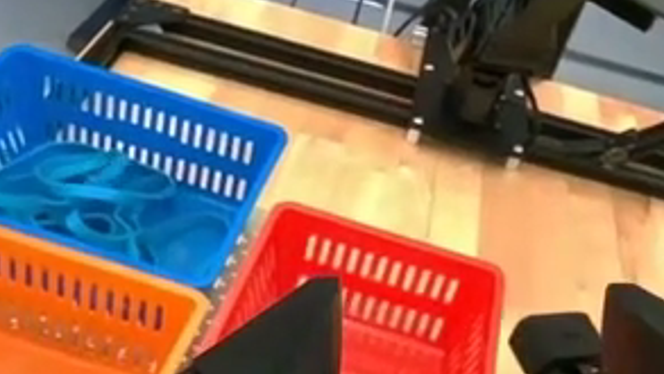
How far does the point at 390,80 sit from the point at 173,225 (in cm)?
48.3

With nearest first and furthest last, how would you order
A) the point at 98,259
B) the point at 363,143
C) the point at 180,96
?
the point at 98,259, the point at 180,96, the point at 363,143

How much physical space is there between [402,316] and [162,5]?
590mm

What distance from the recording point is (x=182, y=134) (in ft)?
1.350

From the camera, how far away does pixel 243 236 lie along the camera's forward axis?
1.395ft

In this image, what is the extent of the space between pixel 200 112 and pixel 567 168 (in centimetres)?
51.4

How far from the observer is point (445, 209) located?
0.713 meters

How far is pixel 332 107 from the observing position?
31.62 inches

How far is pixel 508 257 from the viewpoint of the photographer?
68.0cm

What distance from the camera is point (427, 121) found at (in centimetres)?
78.3

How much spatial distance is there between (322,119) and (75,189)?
0.420m

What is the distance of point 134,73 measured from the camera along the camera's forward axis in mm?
779

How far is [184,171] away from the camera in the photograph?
0.422 meters

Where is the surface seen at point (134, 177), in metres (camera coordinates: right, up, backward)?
(-0.107, 0.005, -0.414)

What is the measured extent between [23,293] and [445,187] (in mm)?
483

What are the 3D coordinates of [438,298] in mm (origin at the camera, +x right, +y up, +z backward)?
(54, -55, -365)

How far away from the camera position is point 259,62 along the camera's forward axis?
81.7 centimetres

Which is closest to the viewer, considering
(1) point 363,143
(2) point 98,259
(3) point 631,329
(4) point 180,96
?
(3) point 631,329

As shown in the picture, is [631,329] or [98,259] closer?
[631,329]

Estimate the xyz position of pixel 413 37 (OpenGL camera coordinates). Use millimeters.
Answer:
(108, 195, -950)

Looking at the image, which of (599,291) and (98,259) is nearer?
(98,259)

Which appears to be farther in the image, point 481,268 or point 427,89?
point 427,89

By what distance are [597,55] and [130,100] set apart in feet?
8.655
